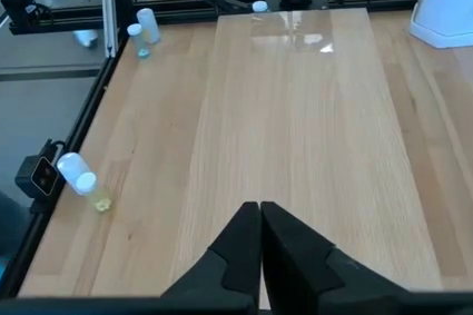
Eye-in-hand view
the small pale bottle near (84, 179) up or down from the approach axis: down
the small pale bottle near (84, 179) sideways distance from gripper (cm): left 19.7
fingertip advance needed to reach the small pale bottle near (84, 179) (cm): 32.2
